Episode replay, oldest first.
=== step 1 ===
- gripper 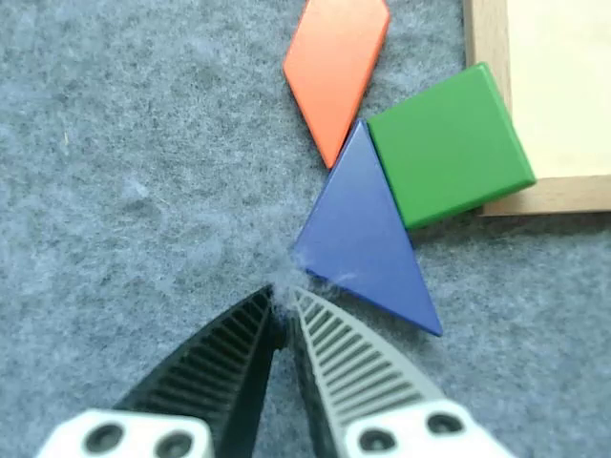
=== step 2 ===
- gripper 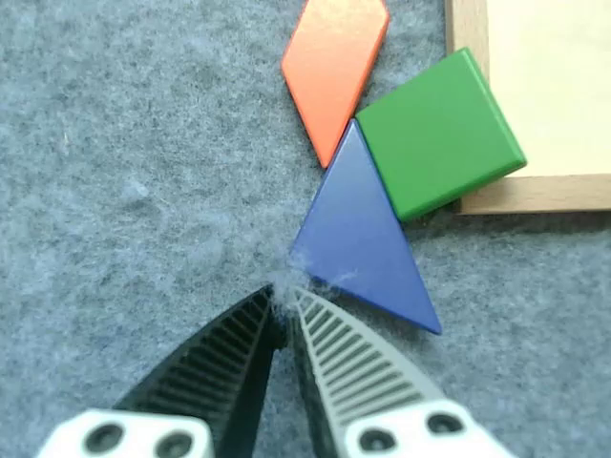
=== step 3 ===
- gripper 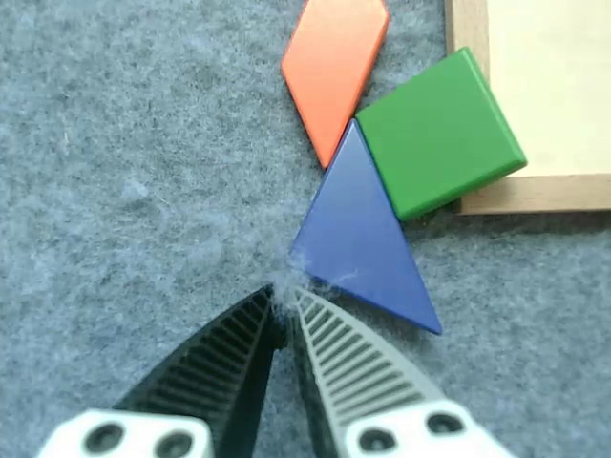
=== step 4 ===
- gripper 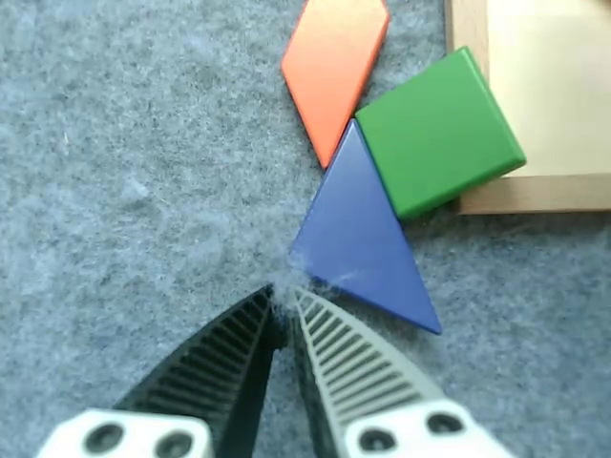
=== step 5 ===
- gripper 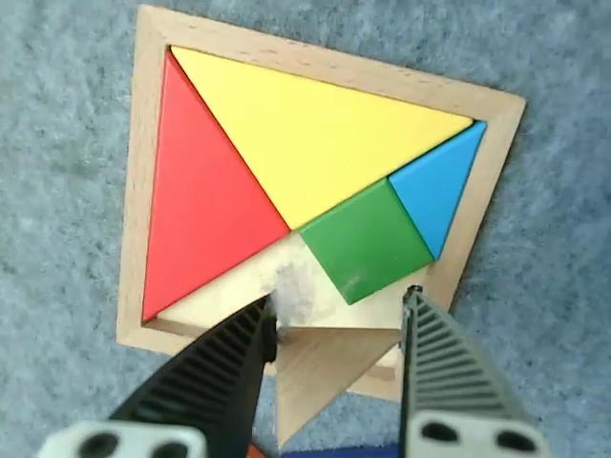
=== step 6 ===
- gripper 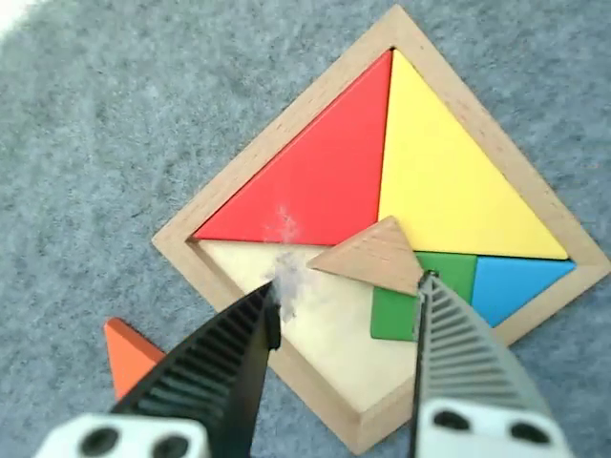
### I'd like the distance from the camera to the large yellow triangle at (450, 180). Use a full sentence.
In this image, the depth of the large yellow triangle at (450, 180) is roughly 15 cm.

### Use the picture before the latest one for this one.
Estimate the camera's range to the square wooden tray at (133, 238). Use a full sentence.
From where the picture was taken, the square wooden tray at (133, 238) is about 15 cm away.

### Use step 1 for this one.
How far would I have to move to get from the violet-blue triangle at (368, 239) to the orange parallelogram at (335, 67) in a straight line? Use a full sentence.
The estimated distance from the orange parallelogram at (335, 67) to the violet-blue triangle at (368, 239) is 5 cm.

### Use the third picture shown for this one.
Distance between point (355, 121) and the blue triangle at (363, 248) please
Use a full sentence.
Between point (355, 121) and the blue triangle at (363, 248), the distance is 4 cm.

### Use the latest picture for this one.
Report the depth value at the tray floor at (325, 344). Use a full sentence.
Measured from the camera, the tray floor at (325, 344) is 17 cm away.

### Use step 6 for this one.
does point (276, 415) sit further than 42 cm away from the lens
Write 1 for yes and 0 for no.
0

